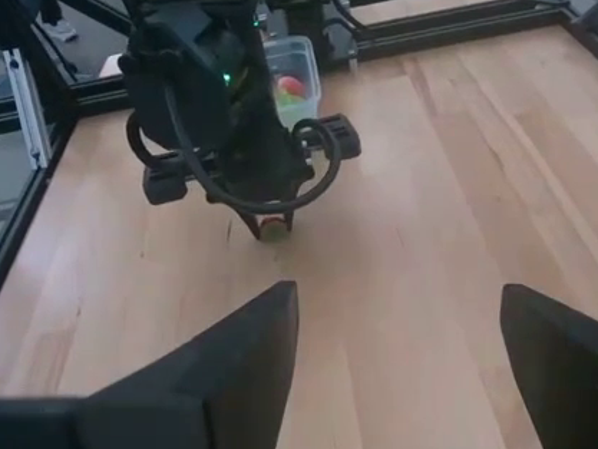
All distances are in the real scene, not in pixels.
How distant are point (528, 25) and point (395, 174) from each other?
36.7 centimetres

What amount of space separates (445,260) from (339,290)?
0.10 m

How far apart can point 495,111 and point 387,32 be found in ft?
0.79

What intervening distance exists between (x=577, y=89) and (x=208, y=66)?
0.47 meters

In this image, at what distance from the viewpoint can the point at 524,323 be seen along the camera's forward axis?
0.289ft

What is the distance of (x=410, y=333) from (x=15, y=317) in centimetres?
37.2

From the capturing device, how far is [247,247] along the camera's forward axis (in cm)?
47.1

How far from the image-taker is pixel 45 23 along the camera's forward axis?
68.3 centimetres

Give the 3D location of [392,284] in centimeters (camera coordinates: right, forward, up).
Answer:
(8.2, 40.1, -5.3)

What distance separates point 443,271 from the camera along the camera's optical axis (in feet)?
1.31

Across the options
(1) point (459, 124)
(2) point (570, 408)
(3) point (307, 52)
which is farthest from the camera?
(3) point (307, 52)

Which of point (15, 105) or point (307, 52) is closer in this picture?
point (307, 52)

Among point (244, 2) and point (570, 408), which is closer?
point (570, 408)

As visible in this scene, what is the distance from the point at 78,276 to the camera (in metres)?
0.50

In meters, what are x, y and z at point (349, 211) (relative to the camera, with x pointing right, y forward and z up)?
(0.052, 0.475, 0.013)

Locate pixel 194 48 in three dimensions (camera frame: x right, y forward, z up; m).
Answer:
(-0.060, 0.282, 0.102)

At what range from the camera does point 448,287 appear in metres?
0.39

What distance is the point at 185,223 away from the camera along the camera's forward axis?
0.52 m

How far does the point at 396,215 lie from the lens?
0.46 m

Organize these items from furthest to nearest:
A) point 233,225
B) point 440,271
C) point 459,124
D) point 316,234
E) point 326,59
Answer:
point 326,59, point 459,124, point 233,225, point 316,234, point 440,271

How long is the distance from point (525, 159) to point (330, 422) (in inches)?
13.07

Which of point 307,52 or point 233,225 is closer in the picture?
point 233,225

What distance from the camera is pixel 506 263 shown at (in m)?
0.39
